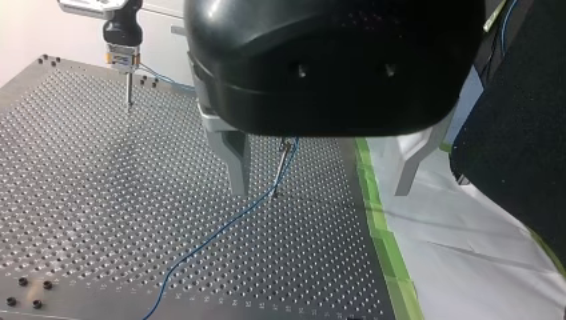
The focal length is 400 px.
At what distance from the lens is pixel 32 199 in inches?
25.37

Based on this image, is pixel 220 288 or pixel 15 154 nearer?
pixel 220 288

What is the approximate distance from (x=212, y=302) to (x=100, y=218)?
232 mm

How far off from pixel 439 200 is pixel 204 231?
57.8 cm

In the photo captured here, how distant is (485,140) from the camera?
3.439 ft

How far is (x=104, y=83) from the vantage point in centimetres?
98.9

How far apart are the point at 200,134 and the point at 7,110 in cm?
38.0

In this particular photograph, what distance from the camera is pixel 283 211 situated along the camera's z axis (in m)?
0.775

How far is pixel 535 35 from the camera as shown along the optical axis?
0.932 metres

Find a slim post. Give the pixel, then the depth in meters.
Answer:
(282, 167), 0.773 meters

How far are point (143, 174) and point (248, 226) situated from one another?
22.4 centimetres

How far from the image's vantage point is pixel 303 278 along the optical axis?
2.150 ft

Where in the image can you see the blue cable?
(200, 247)

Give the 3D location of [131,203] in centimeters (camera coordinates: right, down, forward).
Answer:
(-26.5, 5.2, 69.1)

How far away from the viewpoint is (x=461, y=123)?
51.70 inches

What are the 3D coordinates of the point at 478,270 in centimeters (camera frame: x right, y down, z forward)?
(37.1, 18.9, 79.3)

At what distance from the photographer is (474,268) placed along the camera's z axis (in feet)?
2.598

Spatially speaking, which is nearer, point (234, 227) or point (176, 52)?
point (234, 227)

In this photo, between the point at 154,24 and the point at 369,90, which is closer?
the point at 369,90
